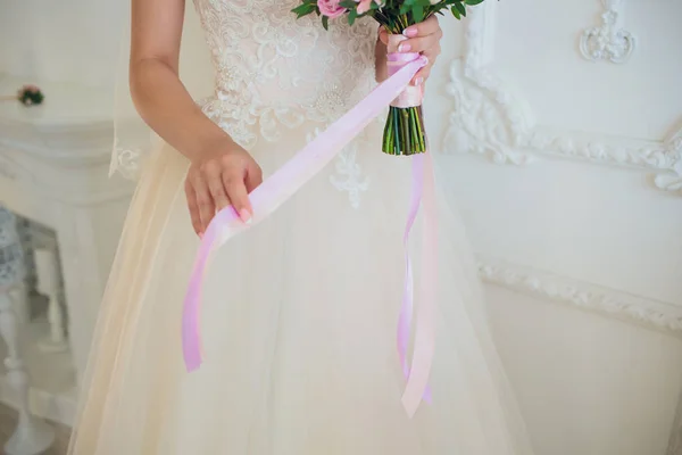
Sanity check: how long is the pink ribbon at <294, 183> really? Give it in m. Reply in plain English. The maximum extent of the pink ribbon at <294, 183> is roughly 0.59m.
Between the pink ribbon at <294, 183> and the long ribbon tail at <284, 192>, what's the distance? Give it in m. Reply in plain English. The long ribbon tail at <284, 192> lies at a distance from the pink ribbon at <294, 183> of about 0.02m.
